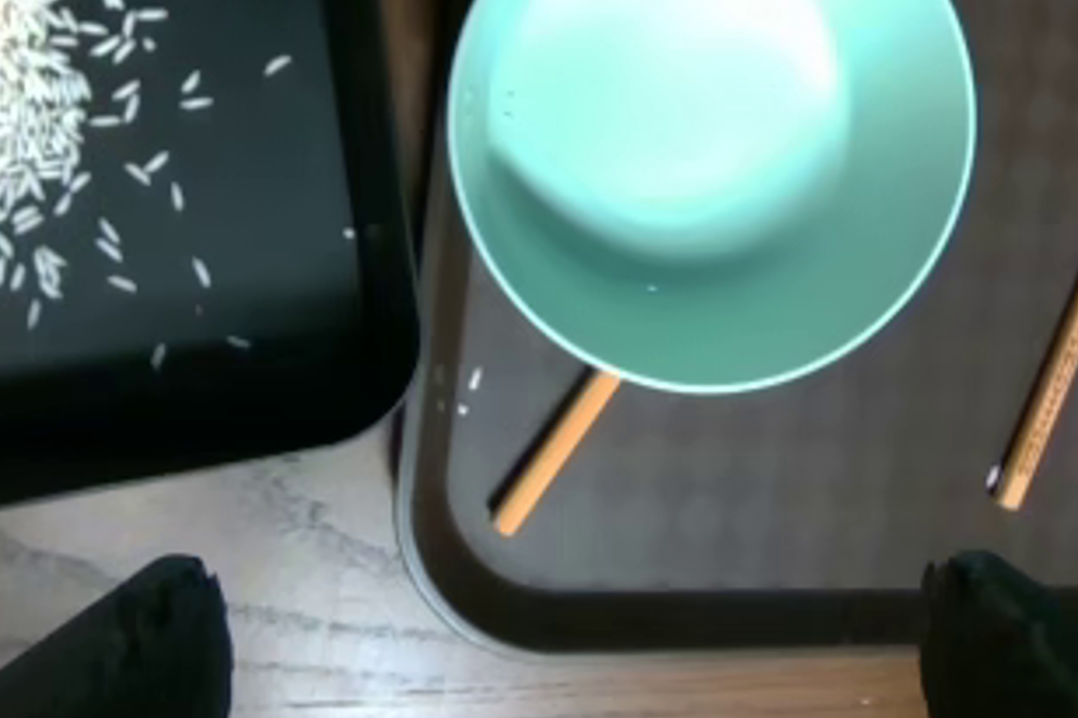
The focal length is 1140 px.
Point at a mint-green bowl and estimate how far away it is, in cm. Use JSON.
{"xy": [708, 85], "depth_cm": 29.4}
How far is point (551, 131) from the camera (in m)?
0.287
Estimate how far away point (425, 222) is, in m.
0.285
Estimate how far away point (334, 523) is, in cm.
29.7
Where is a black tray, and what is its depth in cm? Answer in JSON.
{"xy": [54, 418], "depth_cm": 27.0}
